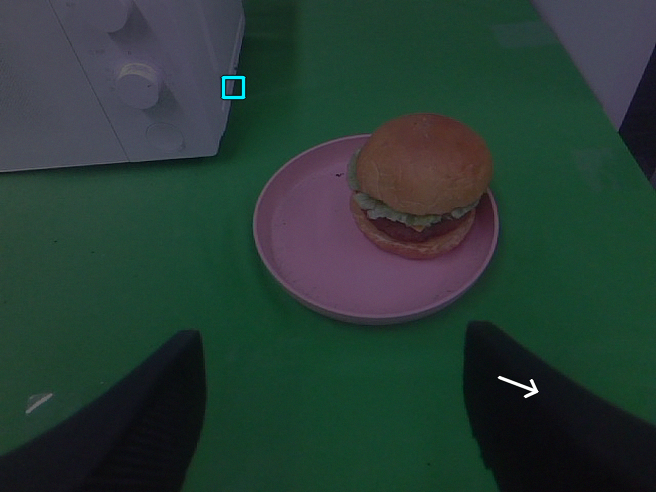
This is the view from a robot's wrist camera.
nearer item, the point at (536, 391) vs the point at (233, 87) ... the point at (536, 391)
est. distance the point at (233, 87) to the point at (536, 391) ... 0.57 m
